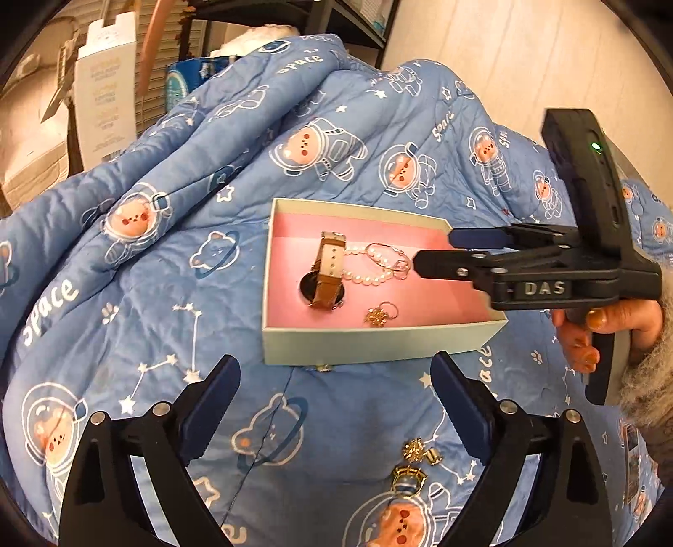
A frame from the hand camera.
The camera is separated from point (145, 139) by 8.2 inches.
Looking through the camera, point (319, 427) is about 5.9 inches away.
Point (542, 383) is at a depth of 8.1 inches.
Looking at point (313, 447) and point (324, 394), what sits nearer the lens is point (313, 447).
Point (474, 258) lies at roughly 5.1 inches from the camera.
